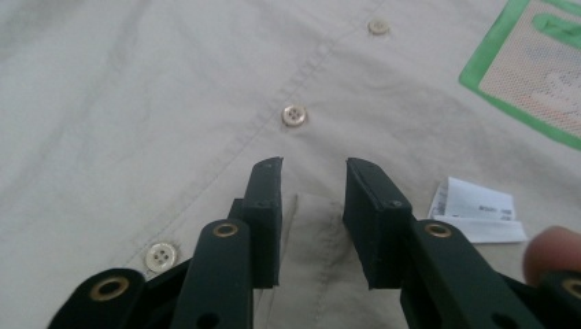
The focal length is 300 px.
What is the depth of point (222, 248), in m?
0.063
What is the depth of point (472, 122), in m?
0.139
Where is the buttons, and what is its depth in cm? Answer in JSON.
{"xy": [295, 115], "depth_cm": 13.3}
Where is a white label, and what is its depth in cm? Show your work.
Pixel: (473, 209)
Endpoints: (432, 200), (522, 228)
Apparent size = sqrt((522 - 432)^2 + (228 - 200)^2) = 94 px
True size ≈ 3.5 cm
Depth = focal length * true size / apparent size = 300 * 3.5 / 94 = 11.2 cm
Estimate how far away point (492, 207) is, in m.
0.119
